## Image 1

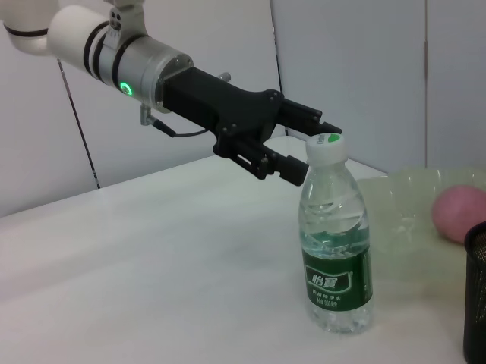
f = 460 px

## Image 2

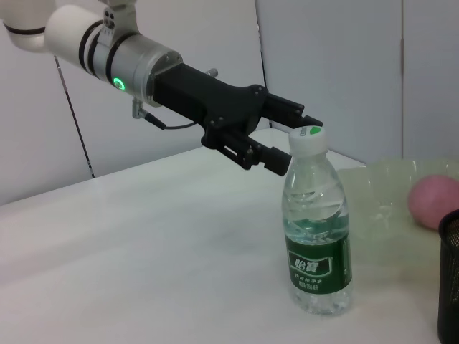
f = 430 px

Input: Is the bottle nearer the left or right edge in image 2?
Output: right
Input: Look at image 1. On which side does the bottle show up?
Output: right
